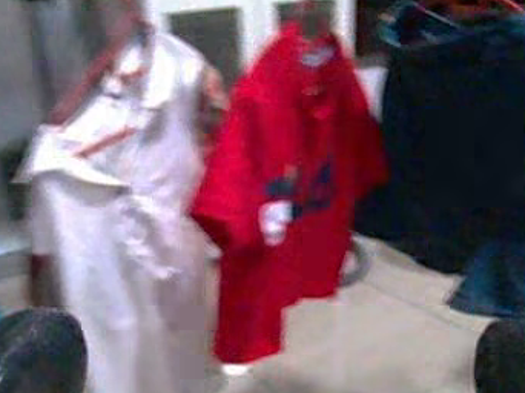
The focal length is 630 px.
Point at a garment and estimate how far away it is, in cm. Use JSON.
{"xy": [295, 157], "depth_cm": 76.9}
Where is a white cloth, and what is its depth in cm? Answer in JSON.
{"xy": [122, 238], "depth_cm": 67.4}
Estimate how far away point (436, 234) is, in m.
0.883
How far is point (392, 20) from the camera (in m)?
0.868
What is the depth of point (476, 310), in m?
0.747
